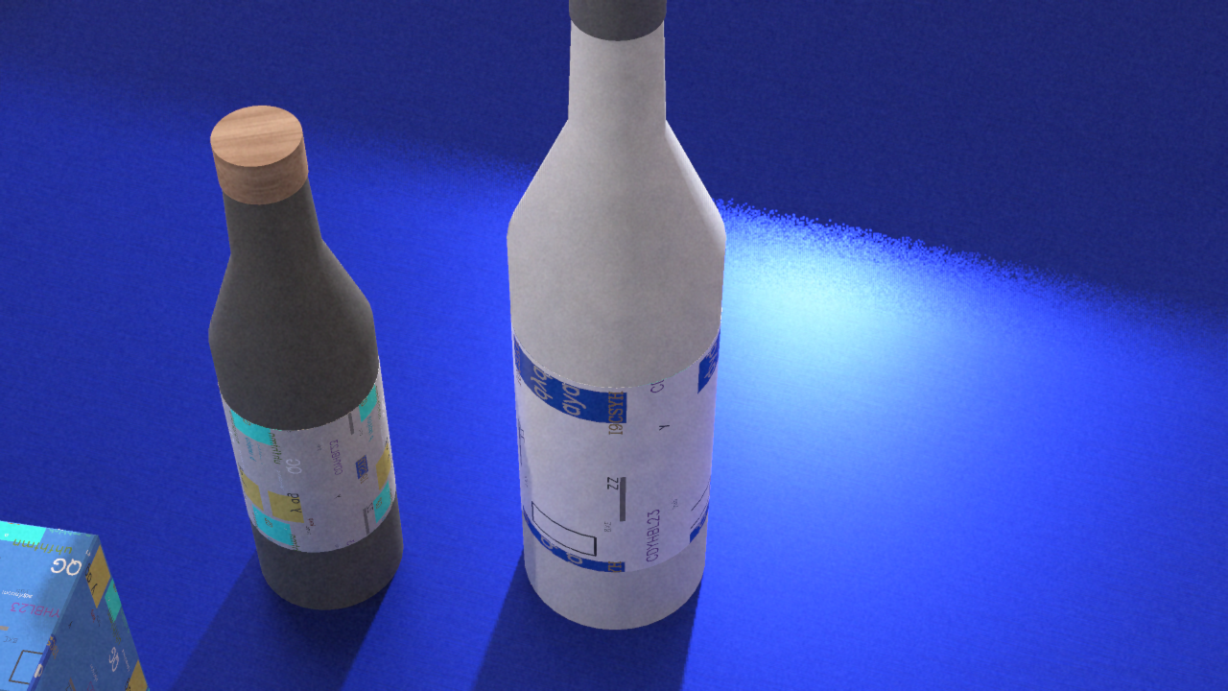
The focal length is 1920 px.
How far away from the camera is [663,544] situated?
74.0 cm

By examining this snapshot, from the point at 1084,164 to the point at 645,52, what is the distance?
1.436 ft

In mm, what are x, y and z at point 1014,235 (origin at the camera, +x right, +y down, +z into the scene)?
(194, -53, 928)

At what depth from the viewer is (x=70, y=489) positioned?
32.39 inches

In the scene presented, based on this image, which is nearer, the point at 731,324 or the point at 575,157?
the point at 575,157

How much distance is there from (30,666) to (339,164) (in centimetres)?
42.6

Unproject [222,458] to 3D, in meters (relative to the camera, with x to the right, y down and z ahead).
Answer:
(-0.171, 0.049, 0.835)

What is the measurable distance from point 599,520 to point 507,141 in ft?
1.005

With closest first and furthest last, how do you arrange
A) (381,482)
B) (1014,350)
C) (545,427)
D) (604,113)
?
(604,113) < (545,427) < (381,482) < (1014,350)

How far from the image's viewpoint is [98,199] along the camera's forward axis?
943 millimetres

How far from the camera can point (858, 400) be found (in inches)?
33.76

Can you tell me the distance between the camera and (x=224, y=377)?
2.265 feet

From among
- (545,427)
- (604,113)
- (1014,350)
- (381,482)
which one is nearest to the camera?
(604,113)

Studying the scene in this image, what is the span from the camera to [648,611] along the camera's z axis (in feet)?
2.527

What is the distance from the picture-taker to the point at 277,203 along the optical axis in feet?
2.084

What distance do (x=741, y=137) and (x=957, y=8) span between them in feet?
0.533

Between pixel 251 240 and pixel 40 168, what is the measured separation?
0.357 metres

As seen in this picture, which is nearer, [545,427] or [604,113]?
[604,113]

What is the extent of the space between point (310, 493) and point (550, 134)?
1.021ft

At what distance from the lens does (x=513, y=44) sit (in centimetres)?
102.4

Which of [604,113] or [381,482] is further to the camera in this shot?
[381,482]

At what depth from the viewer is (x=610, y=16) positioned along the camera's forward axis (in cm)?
57.3

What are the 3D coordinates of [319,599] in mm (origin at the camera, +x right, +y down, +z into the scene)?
(-119, 103, 776)
